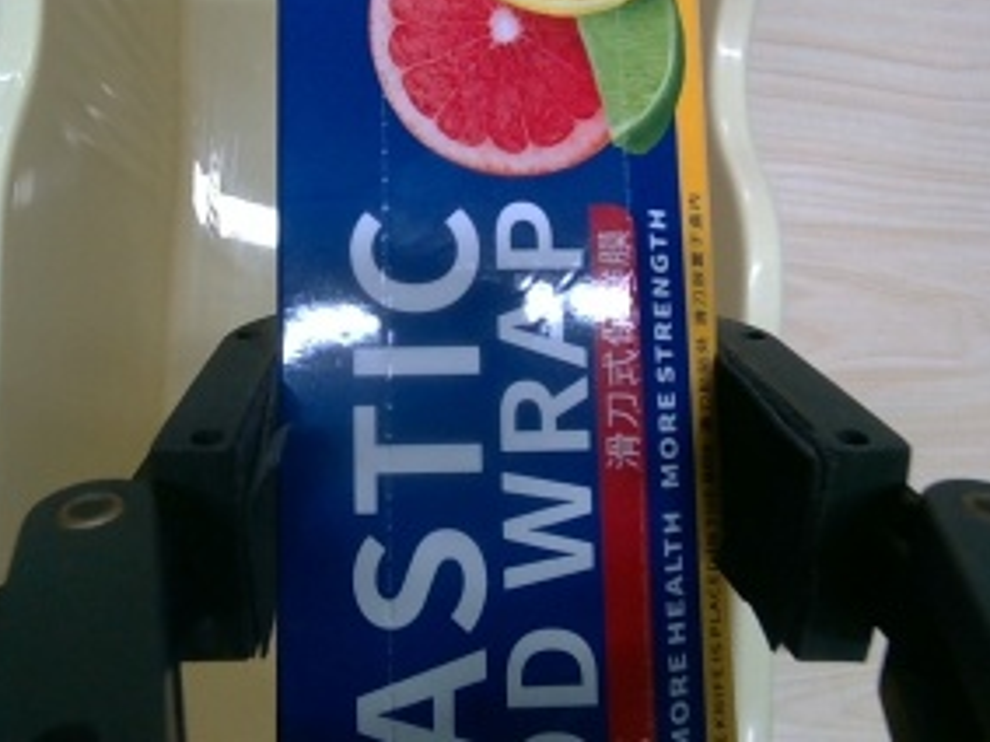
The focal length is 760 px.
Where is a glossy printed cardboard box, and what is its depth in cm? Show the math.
Pixel: (481, 428)
Edge pixels: (281, 321), (715, 321)
Apparent size = 715 − 281 = 434 px
True size ≈ 5.1 cm
Distance = focal length × true size ÷ apparent size = 760 × 5.1 ÷ 434 = 8.9 cm
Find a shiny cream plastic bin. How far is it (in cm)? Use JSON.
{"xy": [5, 253], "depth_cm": 14.5}
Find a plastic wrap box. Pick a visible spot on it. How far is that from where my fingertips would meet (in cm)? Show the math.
Where the fingertips would meet: at (481, 372), depth ≈ 11.4 cm
Plastic wrap box: at (488, 323), depth ≈ 8.8 cm
Forward = object depth − fingertip depth = 8.8 − 11.4 = -2.6 cm
Right of the fingertips ≈ -0.1 cm
Down from the fingertips ≈ -0.7 cm
Total distance = √(forward² + right² + down²) = √((-2.6)² + (-0.1)² + (-0.7)²) = 2.7 cm
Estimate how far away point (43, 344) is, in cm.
16.6
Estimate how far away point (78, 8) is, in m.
0.180
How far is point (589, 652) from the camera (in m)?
0.083
